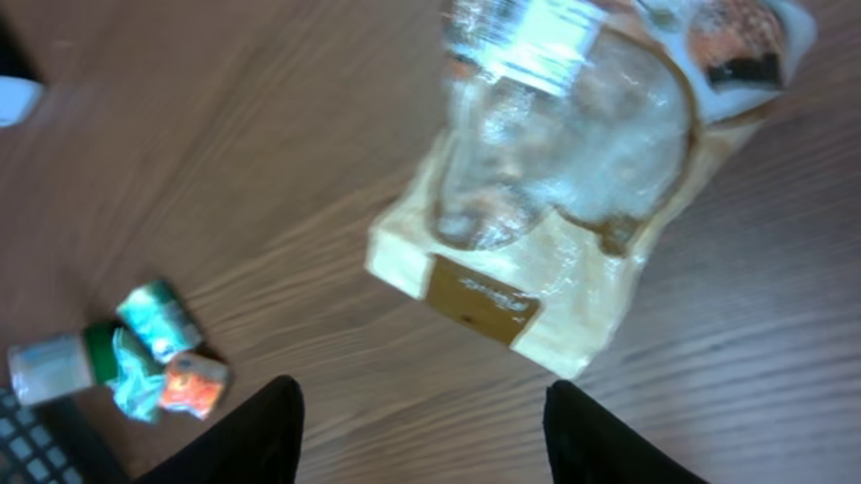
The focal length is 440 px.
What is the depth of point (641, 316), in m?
0.249
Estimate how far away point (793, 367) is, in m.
0.225
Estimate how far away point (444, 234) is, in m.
0.262
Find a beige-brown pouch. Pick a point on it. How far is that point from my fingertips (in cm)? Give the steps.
Where the fingertips would meet: at (425, 400), depth: about 9.5 cm
Beige-brown pouch: at (515, 235), depth: about 24.1 cm
Forward = object depth - fingertip depth = 24.1 - 9.5 = 14.6 cm
Right of the fingertips: about 4.9 cm
Down from the fingertips: about -3.7 cm
Total distance = sqrt(forward^2 + right^2 + down^2) = sqrt(14.6^2 + 4.9^2 + (-3.7)^2) = 15.8 cm
